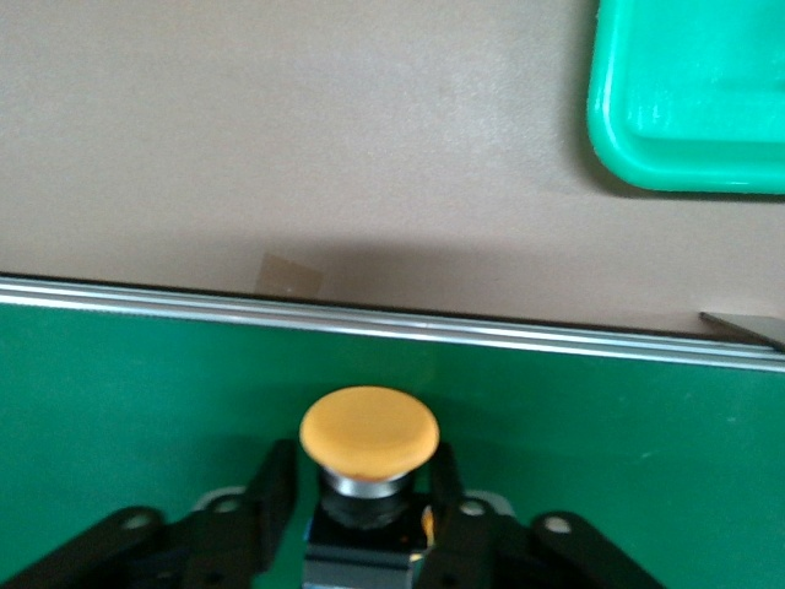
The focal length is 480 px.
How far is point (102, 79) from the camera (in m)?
0.21
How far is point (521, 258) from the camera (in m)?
0.21
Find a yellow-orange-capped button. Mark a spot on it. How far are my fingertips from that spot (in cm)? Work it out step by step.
Where the fingertips would meet: pixel (364, 469), depth: about 16.4 cm
Yellow-orange-capped button: pixel (372, 435), depth: about 13.1 cm
Ahead = object depth - fingertip depth = 13.1 - 16.4 = -3.3 cm
Right of the fingertips: about 0.4 cm
Down from the fingertips: about -2.1 cm
Straight-line distance = sqrt(ahead^2 + right^2 + down^2) = sqrt((-3.3)^2 + 0.4^2 + (-2.1)^2) = 3.9 cm
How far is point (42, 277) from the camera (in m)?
0.23
